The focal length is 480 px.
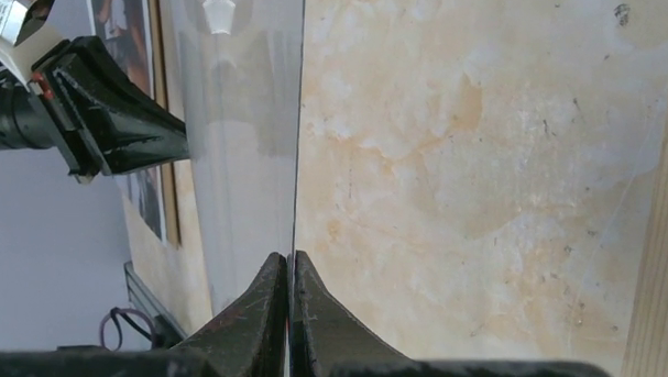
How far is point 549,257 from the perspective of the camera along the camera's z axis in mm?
163

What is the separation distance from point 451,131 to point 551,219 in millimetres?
50

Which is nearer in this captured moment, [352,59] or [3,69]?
[352,59]

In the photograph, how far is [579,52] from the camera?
14.4 centimetres

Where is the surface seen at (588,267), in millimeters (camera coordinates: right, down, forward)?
(79, 25, 153)

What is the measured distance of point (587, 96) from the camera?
14.5cm

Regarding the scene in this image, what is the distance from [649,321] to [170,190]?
17.95 inches

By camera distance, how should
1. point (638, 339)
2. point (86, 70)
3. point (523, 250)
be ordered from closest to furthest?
1. point (638, 339)
2. point (523, 250)
3. point (86, 70)

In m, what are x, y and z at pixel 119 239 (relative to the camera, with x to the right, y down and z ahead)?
(-0.377, 0.089, 0.809)

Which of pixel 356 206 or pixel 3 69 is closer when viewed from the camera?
pixel 356 206

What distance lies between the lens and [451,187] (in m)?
0.193

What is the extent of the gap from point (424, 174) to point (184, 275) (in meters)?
0.398

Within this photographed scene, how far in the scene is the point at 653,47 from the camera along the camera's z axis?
5.10 inches

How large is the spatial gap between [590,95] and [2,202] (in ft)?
2.646

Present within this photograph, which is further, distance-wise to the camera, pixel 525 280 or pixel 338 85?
pixel 338 85

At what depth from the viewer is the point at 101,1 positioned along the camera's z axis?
2.034ft

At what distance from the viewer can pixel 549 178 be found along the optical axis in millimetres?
159

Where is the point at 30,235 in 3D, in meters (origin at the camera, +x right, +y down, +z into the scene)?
(-0.487, 0.076, 0.726)

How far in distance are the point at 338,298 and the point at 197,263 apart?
0.825ft

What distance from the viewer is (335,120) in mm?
248

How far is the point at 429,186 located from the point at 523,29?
0.071 meters

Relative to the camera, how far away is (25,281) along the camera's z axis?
731mm

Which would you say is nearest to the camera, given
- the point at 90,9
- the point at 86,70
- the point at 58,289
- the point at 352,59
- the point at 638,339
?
the point at 638,339
